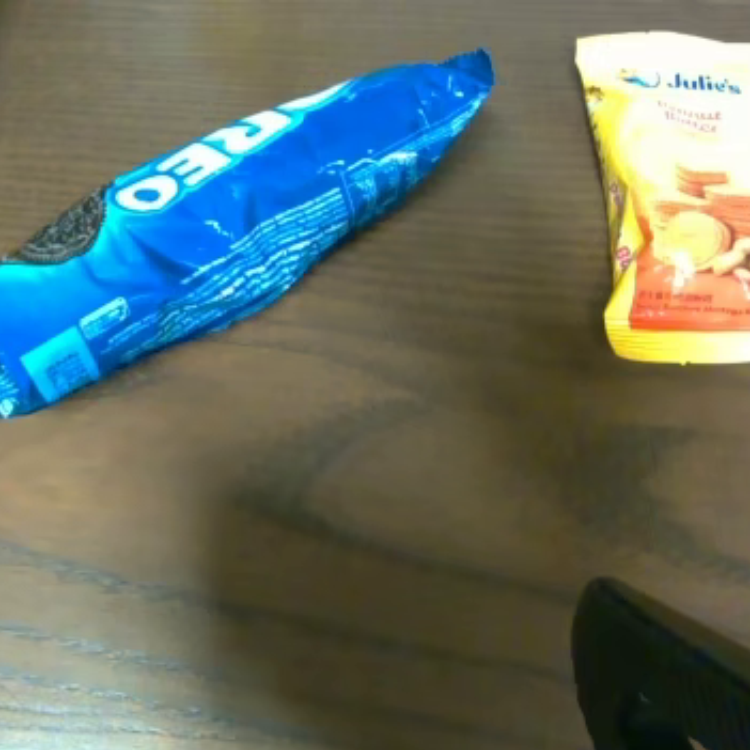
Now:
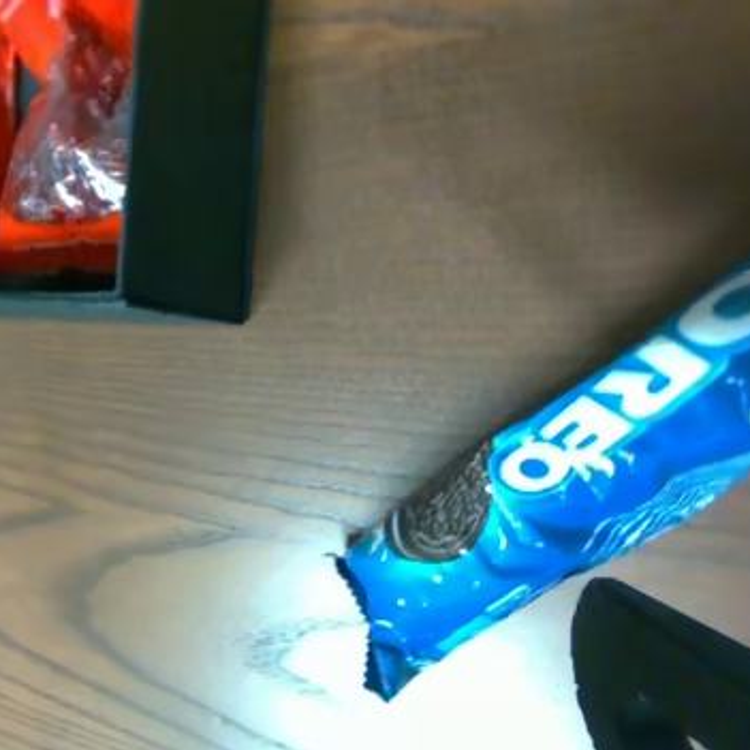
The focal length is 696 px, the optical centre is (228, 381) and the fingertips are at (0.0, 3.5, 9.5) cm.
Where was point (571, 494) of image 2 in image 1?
[175, 214]
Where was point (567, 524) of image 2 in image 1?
[168, 253]
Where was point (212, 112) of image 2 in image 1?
out of view
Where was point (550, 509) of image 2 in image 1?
[154, 227]
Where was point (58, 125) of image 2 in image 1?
out of view
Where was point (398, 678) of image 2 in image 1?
out of view
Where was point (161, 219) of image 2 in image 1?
out of view
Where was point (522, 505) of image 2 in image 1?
[130, 221]
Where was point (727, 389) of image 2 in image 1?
[301, 135]
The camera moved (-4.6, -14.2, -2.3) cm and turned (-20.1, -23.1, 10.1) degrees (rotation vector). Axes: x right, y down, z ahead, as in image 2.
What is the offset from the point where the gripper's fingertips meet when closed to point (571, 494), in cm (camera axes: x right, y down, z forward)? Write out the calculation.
Same point in image 1: (175, 214)
Lens distortion: small
Without the rotation = (175, 214) rotated by (20.1, 23.1, -10.1) degrees = (420, -112)
Shift in y = -112 - 494 = -606 px
Pixels from centre = -112 - 381 = -493 px
Depth = (focal length * move down - pixels from centre * move ahead) / shift = (696 * (-14.2) - (-493) * (-2.3)) / (-606) = (-9883.2 - 1133.9) / (-606) = -11017.1 / (-606) = 18.2 cm
Right of the camera = (x - centre x) * depth / focal length = (571 - 228) * 18.2 / 696 = 9.0 cm
Down from the camera = (y - centre y) * depth / focal length = (494 - 381) * 18.2 / 696 = 3.0 cm
Offset = (right, down, depth) - fingertips = (9.0, 3.0, 18.2) - (0.0, 3.5, 9.5) = (9.0, -0.5, 8.7) cm
Between the fingers? no
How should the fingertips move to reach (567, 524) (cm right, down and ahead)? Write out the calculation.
Same point in image 1: (168, 253)
Lens distortion: small
Without the rotation = (168, 253) rotated by (20.1, 23.1, -10.1) degrees = (419, -56)
Shift in y = -56 - 524 = -580 px
Pixels from centre = -56 - 381 = -437 px
Depth = (focal length * move down - pixels from centre * move ahead) / shift = (696 * (-14.2) - (-437) * (-2.3)) / (-580) = (-9883.2 - 1005.1) / (-580) = -10888.3 / (-580) = 18.8 cm
Right of the camera = (x - centre x) * depth / focal length = (567 - 228) * 18.8 / 696 = 9.2 cm
Down from the camera = (y - centre y) * depth / focal length = (524 - 381) * 18.8 / 696 = 3.9 cm
Offset = (right, down, depth) - fingertips = (9.2, 3.9, 18.8) - (0.0, 3.5, 9.5) = (9.2, 0.4, 9.3) cm
Between the fingers? no
